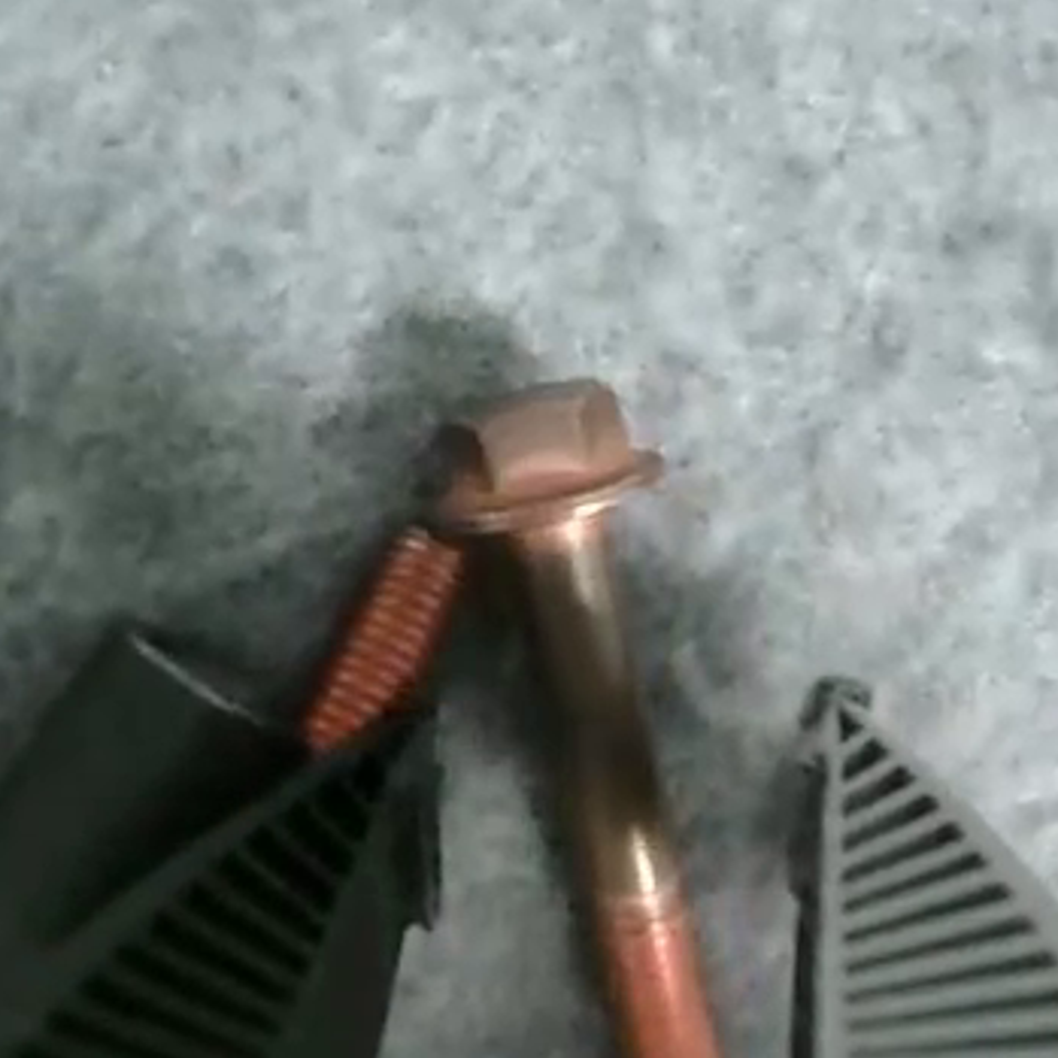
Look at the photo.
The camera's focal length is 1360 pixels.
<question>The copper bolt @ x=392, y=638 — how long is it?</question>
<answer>That's around 2.0 cm.</answer>
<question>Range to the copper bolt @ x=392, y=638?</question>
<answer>It's roughly 11.7 cm from the lens.</answer>
